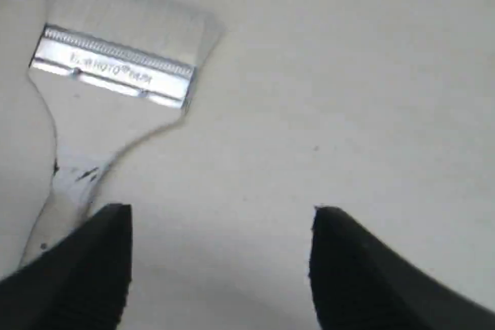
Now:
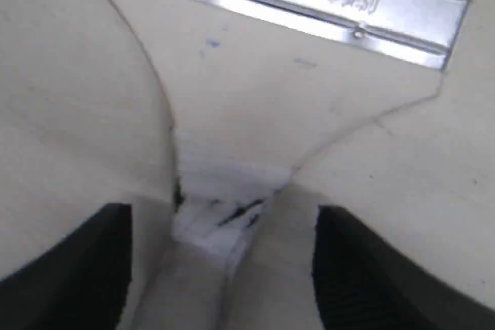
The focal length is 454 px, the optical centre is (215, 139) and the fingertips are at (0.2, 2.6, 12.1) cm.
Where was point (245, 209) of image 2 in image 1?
[89, 172]
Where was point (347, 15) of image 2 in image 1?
[138, 85]
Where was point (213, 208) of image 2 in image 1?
[73, 173]
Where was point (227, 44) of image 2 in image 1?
[84, 97]
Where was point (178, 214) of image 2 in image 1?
[55, 177]
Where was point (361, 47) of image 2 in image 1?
[145, 99]
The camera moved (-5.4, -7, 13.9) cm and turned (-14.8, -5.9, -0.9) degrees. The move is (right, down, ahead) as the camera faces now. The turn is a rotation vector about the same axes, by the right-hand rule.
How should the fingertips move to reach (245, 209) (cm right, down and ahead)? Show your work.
Match in image 1: (89, 172)
Lens distortion: small
Without the rotation = (89, 172) rotated by (14.8, 5.9, 0.9) degrees = (137, 53)
Shift in y = 53 − 209 = -156 px
Pixels from centre = 53 − 139 = -86 px
Depth = (focal length × move down − pixels from centre × move ahead) ÷ shift = (454 × (-7) − (-86) × 13.9) ÷ (-156) = (-3178 − (-1195.4)) ÷ (-156) = -1982.6 ÷ (-156) = 12.7 cm
Right of the camera = (x − centre x) × depth ÷ focal length = (245 − 215) × 12.7 ÷ 454 = 0.8 cm
Down from the camera = (y − centre y) × depth ÷ focal length = (209 − 139) × 12.7 ÷ 454 = 2.0 cm
Offset = (right, down, depth) − fingertips = (0.8, 2.0, 12.7) − (0.2, 2.6, 12.1) = (0.6, -0.6, 0.6) cm
Would closing now pinch that exact spot? maybe
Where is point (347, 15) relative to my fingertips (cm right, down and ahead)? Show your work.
Match in image 1: (138, 85)
Lens distortion: small
Without the rotation = (138, 85) rotated by (14.8, 5.9, 0.9) degrees = (184, -40)
Shift in x = 184 − 347 = -163 px
Pixels from centre = 184 − 215 = -31 px
Depth = (focal length × move right − pixels from centre × move ahead) ÷ shift = (454 × (-5.4) − (-31) × 13.9) ÷ (-163) = (-2451.6 − (-430.9)) ÷ (-163) = -2020.7 ÷ (-163) = 12.4 cm
Right of the camera = (x − centre x) × depth ÷ focal length = (347 − 215) × 12.4 ÷ 454 = 3.6 cm
Down from the camera = (y − centre y) × depth ÷ focal length = (15 − 139) × 12.4 ÷ 454 = -3.4 cm
Offset = (right, down, depth) − fingertips = (3.6, -3.4, 12.4) − (0.2, 2.6, 12.1) = (3.4, -6.0, 0.3) cm
Would closing now pinch that exact spot? no
